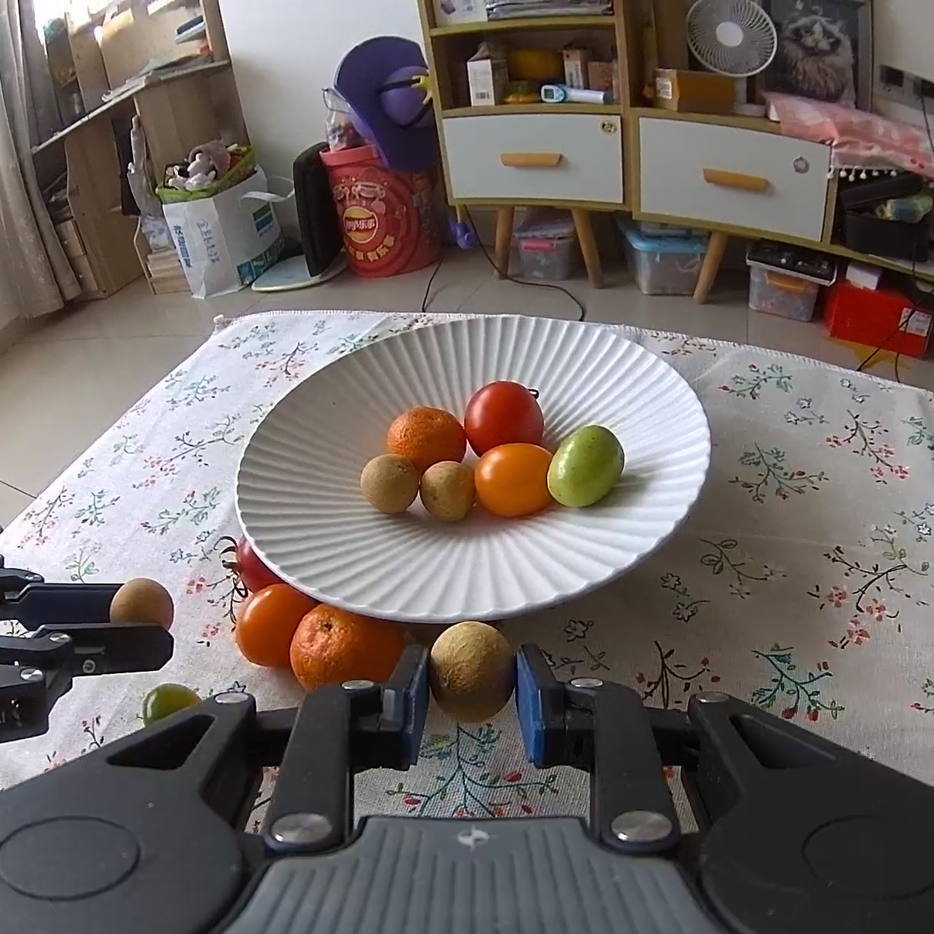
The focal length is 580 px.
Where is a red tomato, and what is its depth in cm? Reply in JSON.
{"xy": [503, 413], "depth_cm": 25.7}
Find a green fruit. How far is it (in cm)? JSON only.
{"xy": [589, 463], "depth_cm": 22.1}
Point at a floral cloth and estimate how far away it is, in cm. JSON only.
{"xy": [881, 563], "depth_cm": 21.8}
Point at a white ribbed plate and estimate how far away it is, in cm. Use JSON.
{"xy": [408, 567], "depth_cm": 21.7}
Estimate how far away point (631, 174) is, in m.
0.90
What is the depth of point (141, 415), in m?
0.39
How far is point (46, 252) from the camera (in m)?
1.51
